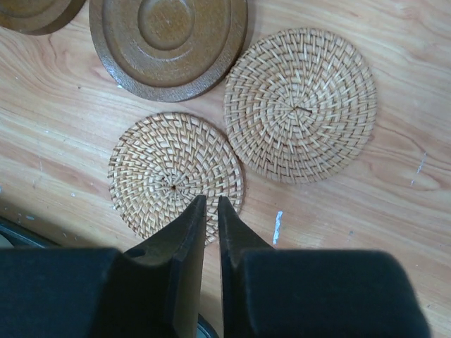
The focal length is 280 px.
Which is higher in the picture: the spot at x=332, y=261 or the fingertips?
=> the fingertips
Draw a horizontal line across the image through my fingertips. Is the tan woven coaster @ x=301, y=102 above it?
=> yes
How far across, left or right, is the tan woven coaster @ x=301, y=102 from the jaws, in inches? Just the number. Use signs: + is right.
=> 2
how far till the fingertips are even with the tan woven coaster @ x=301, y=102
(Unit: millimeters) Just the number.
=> 65
